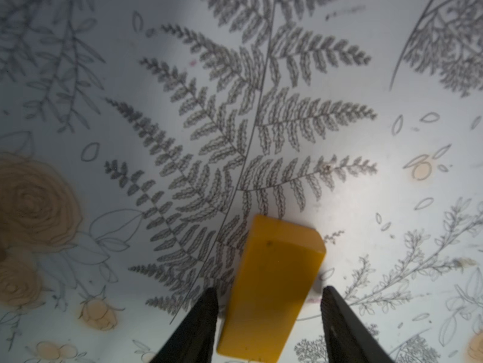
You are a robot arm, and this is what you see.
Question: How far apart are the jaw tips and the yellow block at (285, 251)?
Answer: Around 1.2 in to the yellow block at (285, 251).

